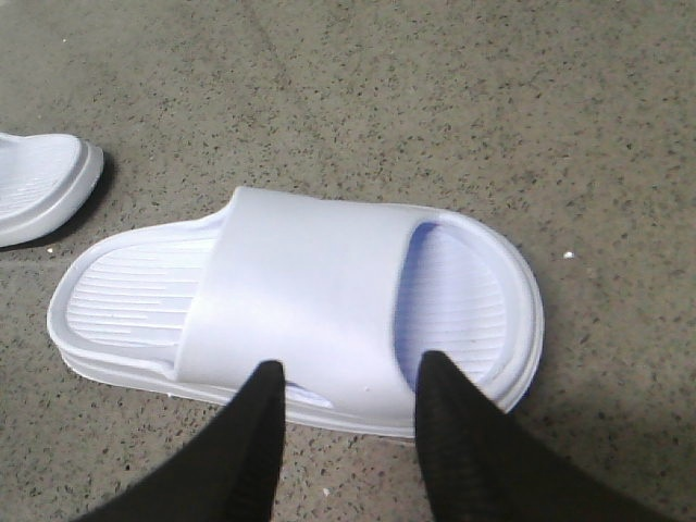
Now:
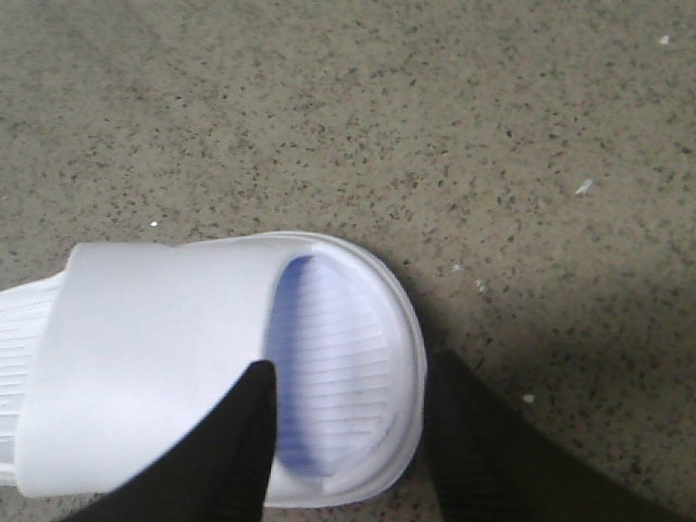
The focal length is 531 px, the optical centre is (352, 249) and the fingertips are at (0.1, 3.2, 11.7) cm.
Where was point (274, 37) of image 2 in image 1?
[409, 48]
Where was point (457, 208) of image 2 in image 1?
[573, 205]
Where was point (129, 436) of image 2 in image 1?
[276, 337]
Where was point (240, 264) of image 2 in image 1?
[380, 217]
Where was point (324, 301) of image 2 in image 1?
[445, 264]
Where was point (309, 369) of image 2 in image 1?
[427, 318]
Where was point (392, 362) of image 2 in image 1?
[509, 317]
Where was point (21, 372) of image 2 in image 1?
[161, 295]
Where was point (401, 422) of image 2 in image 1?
[517, 363]
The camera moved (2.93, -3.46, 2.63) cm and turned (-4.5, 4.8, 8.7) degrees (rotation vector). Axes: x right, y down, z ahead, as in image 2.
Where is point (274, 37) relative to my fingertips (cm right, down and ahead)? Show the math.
In image 1: (409, 48)
Lens distortion: small
With the camera's turn undone = (409, 48) rotated by (4.5, -4.8, -8.7) degrees = (330, -4)
Disparity in x = 330 - 274 = 56 px
Pixels from centre = 330 - 352 = -22 px
Depth = (focal length * move right - pixels from centre * move ahead) / disparity = (531 * 2.93 - (-22) * 2.63) / 56 = (1555.83 - (-57.86)) / 56 = 1613.69 / 56 = 28.8 cm
Right of the camera = (x - centre x) * depth / focal length = (274 - 352) * 28.8 / 531 = -4.2 cm
Down from the camera = (y - centre y) * depth / focal length = (37 - 249) * 28.8 / 531 = -11.5 cm
From the fingertips = (right, down, depth) - fingertips = (-4.2, -11.5, 28.8) - (0.1, 3.2, 11.7) = (-4.3, -14.7, 17.1) cm
Between the fingers? no
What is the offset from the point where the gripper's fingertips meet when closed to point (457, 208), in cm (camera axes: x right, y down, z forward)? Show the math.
In image 1: (573, 205)
Lens distortion: small
With the camera's turn undone = (573, 205) rotated by (4.5, -4.8, -8.7) degrees = (513, 136)
Disparity in y = 136 - 208 = -72 px
Pixels from centre = 136 - 249 = -113 px
Depth = (focal length * move down - pixels from centre * move ahead) / disparity = (531 * (-3.46) - (-113) * 2.63) / (-72) = (-1837.26 - (-297.19)) / (-72) = -1540.07 / (-72) = 21.4 cm
Right of the camera = (x - centre x) * depth / focal length = (457 - 352) * 21.4 / 531 = 4.2 cm
Down from the camera = (y - centre y) * depth / focal length = (208 - 249) * 21.4 / 531 = -1.7 cm
From the fingertips = (right, down, depth) - fingertips = (4.2, -1.7, 21.4) - (0.1, 3.2, 11.7) = (4.1, -4.9, 9.7) cm
Between the fingers? no
